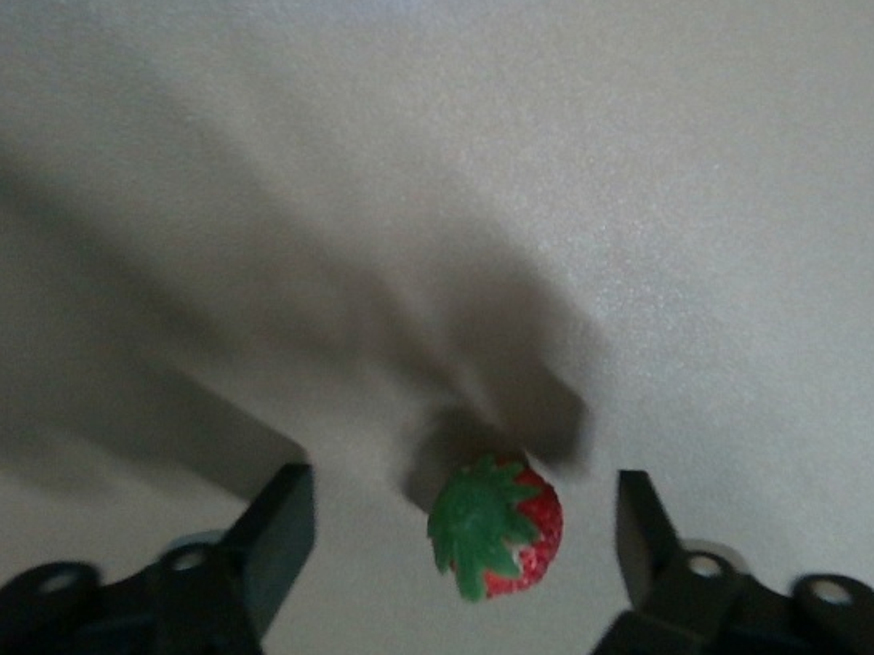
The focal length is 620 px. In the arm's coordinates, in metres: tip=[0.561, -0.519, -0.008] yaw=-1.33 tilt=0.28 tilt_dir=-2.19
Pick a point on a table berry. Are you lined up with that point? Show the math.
Table berry: at (497, 527)
Where the gripper would land: (465, 513)
Error right in the image ≈ 0.004 m
Error up in the image ≈ 0.017 m (as if seen from straight overhead; perspective puts the point's pixel below the landing spot)
Image right, in the arm's axes = (cos(yaw), sin(yaw)) = (cos(-1.33), sin(-1.33)) = (0.238, -0.971)
Image up, in the arm's axes = (-sin(yaw), cos(yaw)) = (0.971, 0.238)
Move = error right × image right + error up × image up = 0.004 × (0.238, -0.971) + 0.017 × (0.971, 0.238) = (0.017, 0.000) m
Goal = tip + move = (0.561, -0.519) + (0.017, 0.000) = (0.578, -0.519) m
Distance to move = √(0.017² + 0.000²) = 0.017 m
Lined up (within 0.02 m)? 0.017 < 0.02, so yes
